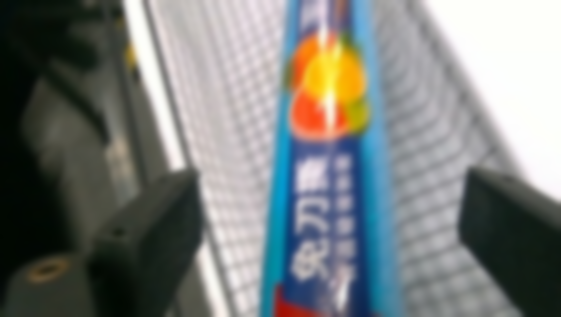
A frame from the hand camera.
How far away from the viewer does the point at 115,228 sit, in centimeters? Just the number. 6.6
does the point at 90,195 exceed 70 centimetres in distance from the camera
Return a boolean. True
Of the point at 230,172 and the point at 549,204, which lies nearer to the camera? point at 549,204
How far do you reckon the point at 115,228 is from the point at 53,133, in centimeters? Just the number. 175.9
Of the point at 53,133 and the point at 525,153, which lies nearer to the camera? point at 525,153
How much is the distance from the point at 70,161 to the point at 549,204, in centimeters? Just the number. 167.9
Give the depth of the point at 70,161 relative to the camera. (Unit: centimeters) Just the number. 144.5
